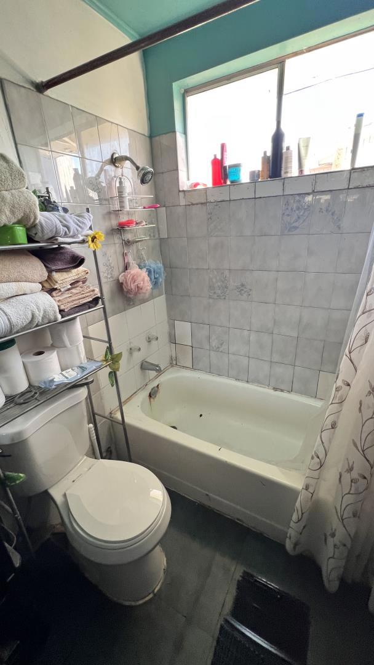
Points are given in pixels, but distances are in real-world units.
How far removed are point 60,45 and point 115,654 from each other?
239 cm

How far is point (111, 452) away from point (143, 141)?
1.92 metres

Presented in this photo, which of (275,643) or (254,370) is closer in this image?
(275,643)

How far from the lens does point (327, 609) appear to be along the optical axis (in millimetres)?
1092

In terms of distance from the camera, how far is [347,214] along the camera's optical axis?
1336 millimetres

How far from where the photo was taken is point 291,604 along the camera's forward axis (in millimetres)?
1110

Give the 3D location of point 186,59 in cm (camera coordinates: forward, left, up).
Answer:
(144, 0, 144)

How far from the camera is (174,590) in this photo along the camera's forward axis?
1175 mm

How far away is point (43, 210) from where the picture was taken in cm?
102

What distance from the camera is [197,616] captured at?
43.0 inches

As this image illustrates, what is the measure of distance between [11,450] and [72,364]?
37 cm

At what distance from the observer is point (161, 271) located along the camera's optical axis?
178 centimetres

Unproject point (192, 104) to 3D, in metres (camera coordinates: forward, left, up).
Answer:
(1.66, -0.03, 1.38)

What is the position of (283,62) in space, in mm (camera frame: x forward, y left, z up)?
(1368, -483, 1353)

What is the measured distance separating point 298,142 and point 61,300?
137cm

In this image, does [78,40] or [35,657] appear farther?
[78,40]

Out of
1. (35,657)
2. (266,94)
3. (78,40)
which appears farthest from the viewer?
(266,94)

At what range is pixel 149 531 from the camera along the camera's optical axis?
98 cm

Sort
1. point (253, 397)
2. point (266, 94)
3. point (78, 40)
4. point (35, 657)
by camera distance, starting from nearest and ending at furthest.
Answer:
point (35, 657)
point (78, 40)
point (266, 94)
point (253, 397)

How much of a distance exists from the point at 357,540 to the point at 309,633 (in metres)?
0.39

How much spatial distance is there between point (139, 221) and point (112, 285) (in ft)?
1.31

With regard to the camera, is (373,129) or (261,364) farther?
(261,364)

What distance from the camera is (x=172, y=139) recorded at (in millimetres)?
1592
